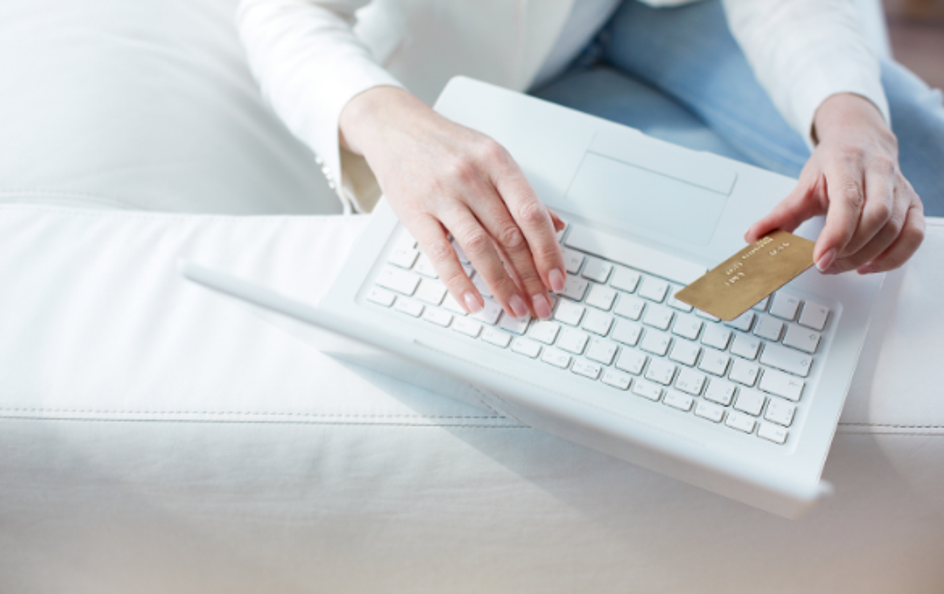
Need the bigger of the laptop trackpad seen at (652, 194) and the gold credit card seen at (749, 275).
Answer:
the laptop trackpad
What's the end-to-end length of the laptop keyboard seen at (638, 338)? A rough figure will do. Spell it out.
Answer:
two hundred fifty-seven millimetres
Which sits closer to the camera, the gold credit card seen at (749, 275) or the laptop trackpad seen at (652, 194), in this frame?
Answer:
the gold credit card
Give me the depth of the white laptop seen at (620, 310). A rough figure will do. Spell it out.
Answer:
four hundred eighty-seven millimetres
